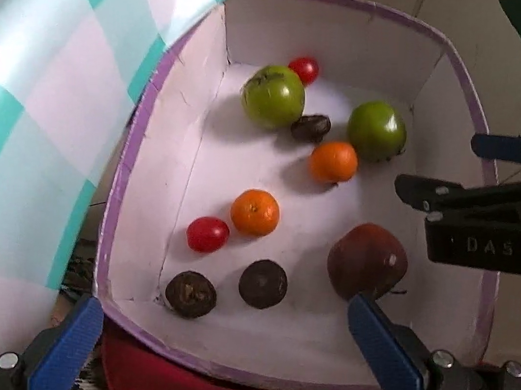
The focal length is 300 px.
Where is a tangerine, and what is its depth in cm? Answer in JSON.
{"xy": [255, 208], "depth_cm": 22.6}
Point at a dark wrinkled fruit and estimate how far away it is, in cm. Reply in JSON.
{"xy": [264, 280], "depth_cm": 21.3}
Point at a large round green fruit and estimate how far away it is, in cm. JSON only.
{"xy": [274, 95], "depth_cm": 23.7}
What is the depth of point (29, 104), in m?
0.09
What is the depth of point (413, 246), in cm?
24.0
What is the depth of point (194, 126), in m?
0.26
